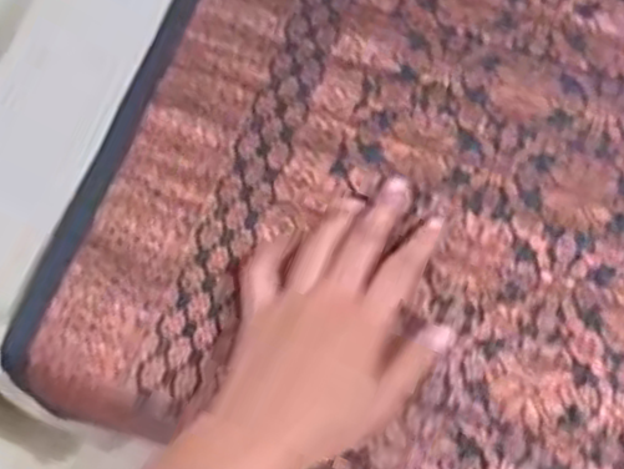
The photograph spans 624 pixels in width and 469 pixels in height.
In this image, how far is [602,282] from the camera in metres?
0.506

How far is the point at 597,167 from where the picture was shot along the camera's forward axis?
524 millimetres

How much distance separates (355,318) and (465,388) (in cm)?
8.0

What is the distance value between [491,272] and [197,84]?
0.715 feet

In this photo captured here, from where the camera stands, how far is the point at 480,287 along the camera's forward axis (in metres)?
0.508

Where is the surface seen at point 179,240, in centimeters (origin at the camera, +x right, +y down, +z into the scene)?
(-7.5, 0.2, 52.8)

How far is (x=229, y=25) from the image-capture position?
1.869 ft

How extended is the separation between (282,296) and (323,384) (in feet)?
0.185

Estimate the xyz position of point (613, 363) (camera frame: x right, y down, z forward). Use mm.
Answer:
(171, 72, 492)

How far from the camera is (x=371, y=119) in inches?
21.42

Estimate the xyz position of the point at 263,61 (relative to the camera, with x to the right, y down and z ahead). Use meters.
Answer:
(-0.029, -0.112, 0.562)

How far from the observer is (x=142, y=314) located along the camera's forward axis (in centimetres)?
51.2

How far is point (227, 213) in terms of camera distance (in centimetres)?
53.3

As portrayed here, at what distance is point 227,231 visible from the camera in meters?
0.529

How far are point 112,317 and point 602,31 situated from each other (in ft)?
1.149

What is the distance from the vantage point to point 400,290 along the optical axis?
479 mm

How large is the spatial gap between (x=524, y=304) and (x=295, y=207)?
14.6 cm

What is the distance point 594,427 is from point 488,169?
0.160 metres
